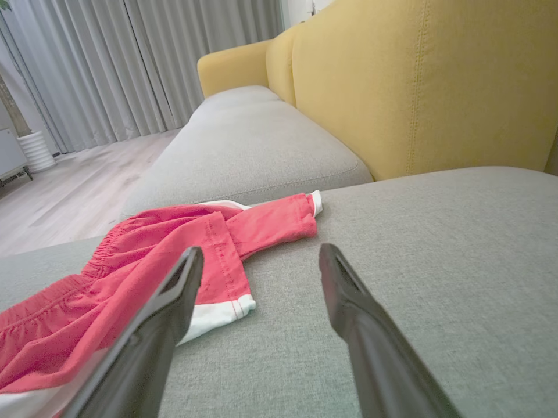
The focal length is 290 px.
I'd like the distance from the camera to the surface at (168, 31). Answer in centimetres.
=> The surface at (168, 31) sits about 313 centimeters away.
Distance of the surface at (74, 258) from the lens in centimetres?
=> Approximately 36 centimeters.
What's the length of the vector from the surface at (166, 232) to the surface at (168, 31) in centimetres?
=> Roughly 360 centimeters in a straight line.
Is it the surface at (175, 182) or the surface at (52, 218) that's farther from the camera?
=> That's the surface at (52, 218).
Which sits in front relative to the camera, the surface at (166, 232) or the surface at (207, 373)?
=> The surface at (207, 373), I think.
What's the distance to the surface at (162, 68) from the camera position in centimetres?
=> Close to 327 centimeters.
